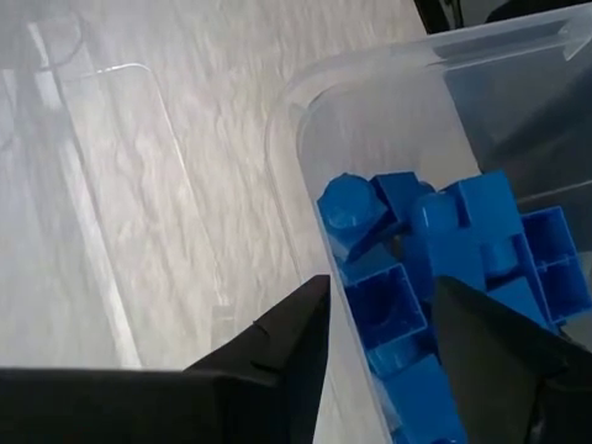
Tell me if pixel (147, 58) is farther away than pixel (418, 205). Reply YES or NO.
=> YES
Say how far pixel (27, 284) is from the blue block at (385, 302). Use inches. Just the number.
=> 8.6
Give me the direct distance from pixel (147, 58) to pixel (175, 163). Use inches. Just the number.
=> 3.1
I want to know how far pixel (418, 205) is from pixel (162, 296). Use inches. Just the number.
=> 6.7
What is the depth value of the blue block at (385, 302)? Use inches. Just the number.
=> 8.3
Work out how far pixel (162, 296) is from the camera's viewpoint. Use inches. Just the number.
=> 10.4
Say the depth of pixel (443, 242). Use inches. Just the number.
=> 8.1
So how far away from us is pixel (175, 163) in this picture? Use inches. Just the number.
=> 11.0
